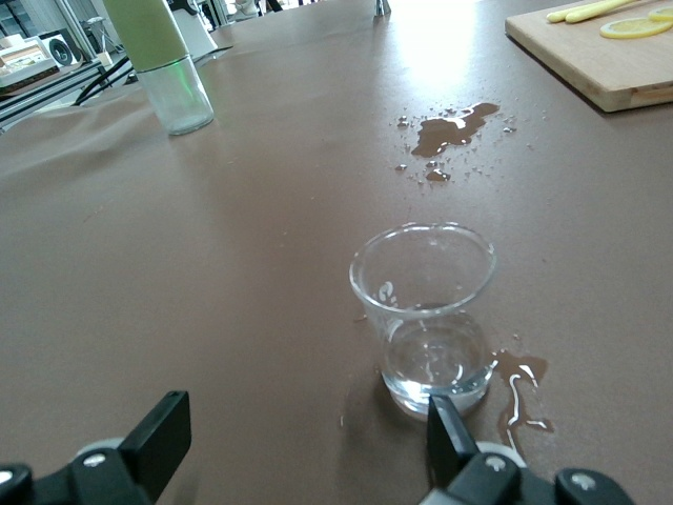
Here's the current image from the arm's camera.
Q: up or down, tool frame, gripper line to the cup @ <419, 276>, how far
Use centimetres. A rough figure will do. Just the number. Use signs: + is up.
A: 4
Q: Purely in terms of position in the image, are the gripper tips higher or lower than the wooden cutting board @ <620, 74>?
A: lower
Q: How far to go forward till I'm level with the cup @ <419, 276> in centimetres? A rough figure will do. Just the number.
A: 6
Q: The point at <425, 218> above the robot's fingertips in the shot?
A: yes
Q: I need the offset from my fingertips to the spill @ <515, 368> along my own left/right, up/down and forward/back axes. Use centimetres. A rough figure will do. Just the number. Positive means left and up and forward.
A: [-8, 1, 0]
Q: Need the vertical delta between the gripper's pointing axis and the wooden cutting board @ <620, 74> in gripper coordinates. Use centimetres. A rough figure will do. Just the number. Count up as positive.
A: 18
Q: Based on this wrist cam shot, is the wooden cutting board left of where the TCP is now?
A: no
